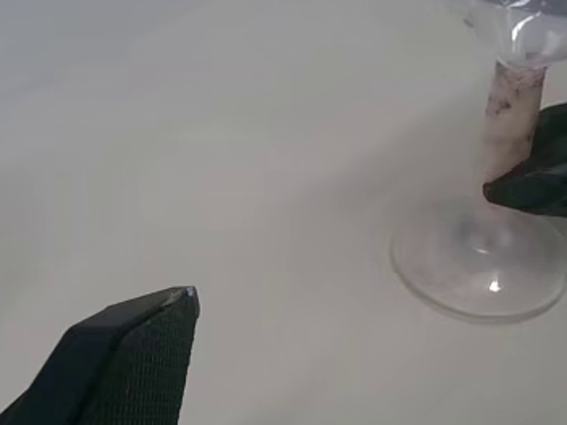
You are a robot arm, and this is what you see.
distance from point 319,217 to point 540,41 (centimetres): 11.6
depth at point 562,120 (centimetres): 20.6
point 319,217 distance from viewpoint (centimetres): 24.9
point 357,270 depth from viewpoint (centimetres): 22.8
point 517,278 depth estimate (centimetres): 22.3
